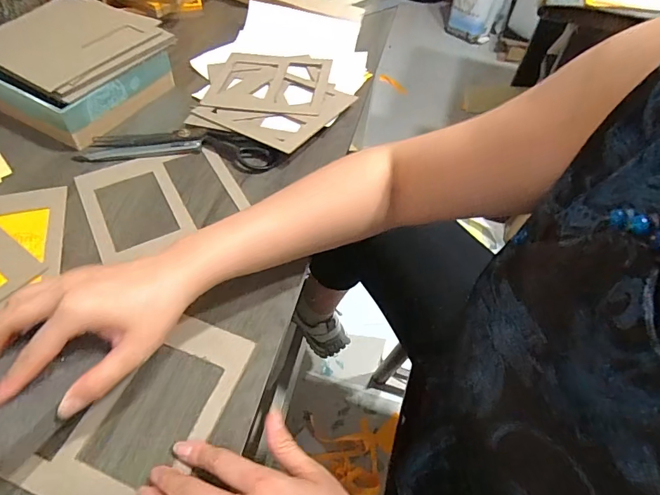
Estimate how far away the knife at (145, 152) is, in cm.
53.4
